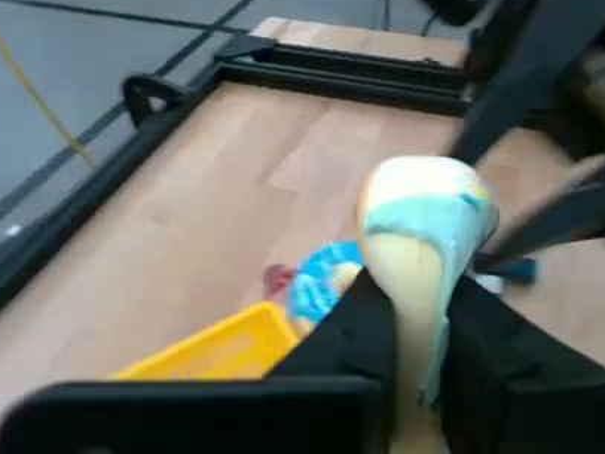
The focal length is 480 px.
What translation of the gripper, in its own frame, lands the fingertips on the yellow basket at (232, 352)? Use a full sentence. Measured from the fingertips in the gripper frame, the yellow basket lies 8.3 centimeters left, 12.4 centimeters down and 12.9 centimeters forward.
